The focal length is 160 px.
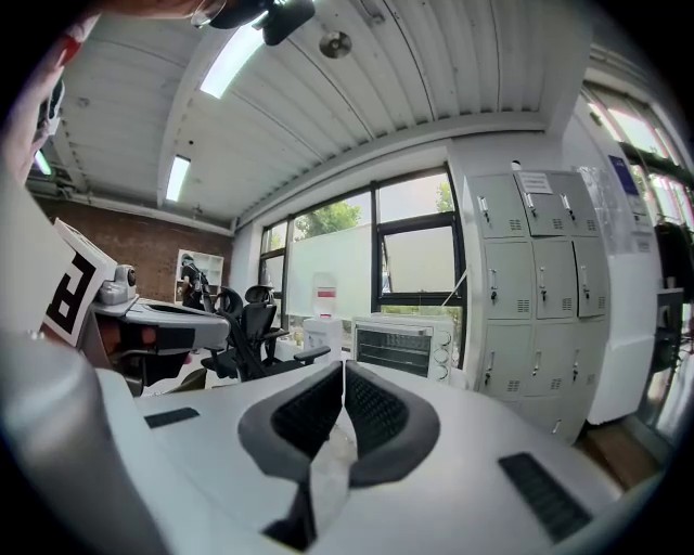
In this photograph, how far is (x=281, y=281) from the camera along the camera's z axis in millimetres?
2816

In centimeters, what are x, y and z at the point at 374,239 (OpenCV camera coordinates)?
(32.6, -48.1, 184.6)

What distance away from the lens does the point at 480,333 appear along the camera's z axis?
728 mm

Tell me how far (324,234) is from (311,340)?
4.967 feet

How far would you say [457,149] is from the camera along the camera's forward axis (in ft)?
3.803

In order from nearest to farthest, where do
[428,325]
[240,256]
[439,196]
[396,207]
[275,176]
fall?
[428,325], [439,196], [396,207], [275,176], [240,256]

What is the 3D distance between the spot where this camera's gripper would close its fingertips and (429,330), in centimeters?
54.4

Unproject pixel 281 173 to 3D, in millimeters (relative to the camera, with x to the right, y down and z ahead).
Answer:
(-966, -1588, 2093)

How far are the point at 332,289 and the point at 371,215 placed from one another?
1.037m

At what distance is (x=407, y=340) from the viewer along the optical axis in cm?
59.6

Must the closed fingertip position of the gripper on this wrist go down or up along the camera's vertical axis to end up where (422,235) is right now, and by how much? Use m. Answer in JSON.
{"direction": "up", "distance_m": 0.545}

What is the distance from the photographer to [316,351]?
94.0 centimetres

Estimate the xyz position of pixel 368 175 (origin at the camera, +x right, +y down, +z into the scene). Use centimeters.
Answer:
(26.9, -131.2, 182.0)

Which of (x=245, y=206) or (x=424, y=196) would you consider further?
(x=245, y=206)

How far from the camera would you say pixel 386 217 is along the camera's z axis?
1884 mm

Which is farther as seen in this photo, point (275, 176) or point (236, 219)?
point (236, 219)

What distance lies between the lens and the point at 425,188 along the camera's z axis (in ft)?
5.372

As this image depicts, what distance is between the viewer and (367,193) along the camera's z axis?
203.5 centimetres

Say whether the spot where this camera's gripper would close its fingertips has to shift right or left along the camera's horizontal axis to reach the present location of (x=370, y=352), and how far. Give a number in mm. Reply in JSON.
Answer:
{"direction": "right", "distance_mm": 114}

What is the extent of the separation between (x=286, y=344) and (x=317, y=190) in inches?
86.80

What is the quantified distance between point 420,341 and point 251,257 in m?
3.378

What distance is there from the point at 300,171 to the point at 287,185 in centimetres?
35.7

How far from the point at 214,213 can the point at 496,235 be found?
4.500 meters

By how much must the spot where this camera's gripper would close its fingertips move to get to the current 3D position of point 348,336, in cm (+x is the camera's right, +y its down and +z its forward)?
(3.5, 67.8, 196.7)

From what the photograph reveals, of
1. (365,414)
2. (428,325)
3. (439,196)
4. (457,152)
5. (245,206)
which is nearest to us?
(365,414)

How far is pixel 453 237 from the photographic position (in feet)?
4.694
